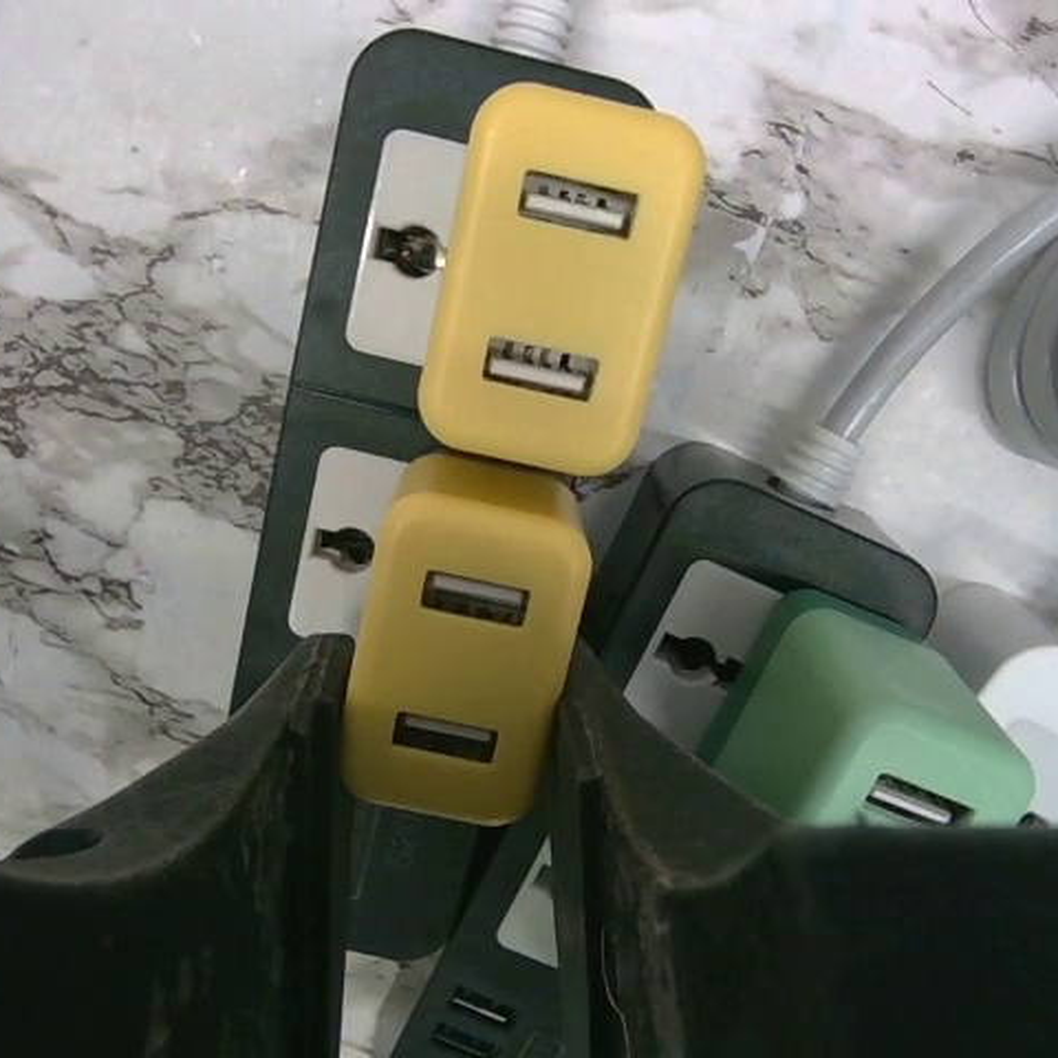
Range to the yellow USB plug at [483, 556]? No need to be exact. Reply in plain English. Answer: In camera coordinates, the yellow USB plug at [483, 556] has a depth of 0.11 meters.
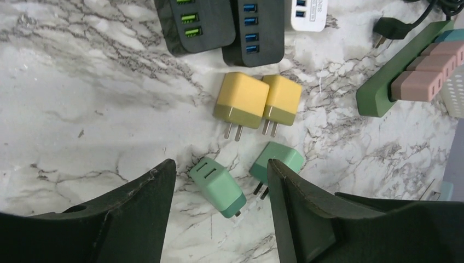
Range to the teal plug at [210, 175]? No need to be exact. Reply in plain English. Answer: In camera coordinates, the teal plug at [210, 175] has a depth of 0.20 meters.
